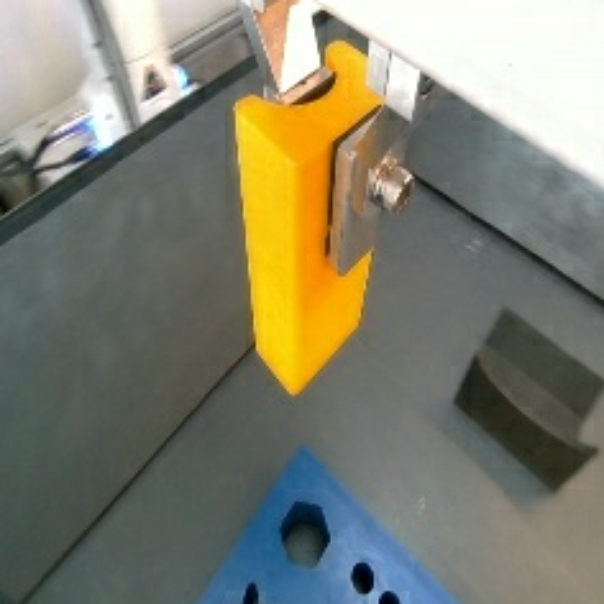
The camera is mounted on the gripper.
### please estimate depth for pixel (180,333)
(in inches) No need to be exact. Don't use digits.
Seventeen inches.

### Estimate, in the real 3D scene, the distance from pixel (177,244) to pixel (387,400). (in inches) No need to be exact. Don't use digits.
Eleven inches.

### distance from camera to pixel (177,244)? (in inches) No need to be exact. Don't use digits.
Seventeen inches.

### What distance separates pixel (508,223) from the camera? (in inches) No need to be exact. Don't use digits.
Twenty-three inches.

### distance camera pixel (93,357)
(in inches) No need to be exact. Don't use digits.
Fifteen inches.

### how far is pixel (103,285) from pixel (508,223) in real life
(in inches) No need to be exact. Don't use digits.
Twenty-one inches.

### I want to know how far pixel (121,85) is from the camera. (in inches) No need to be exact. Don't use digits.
Twenty inches.

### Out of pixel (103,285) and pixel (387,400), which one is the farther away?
Pixel (387,400).

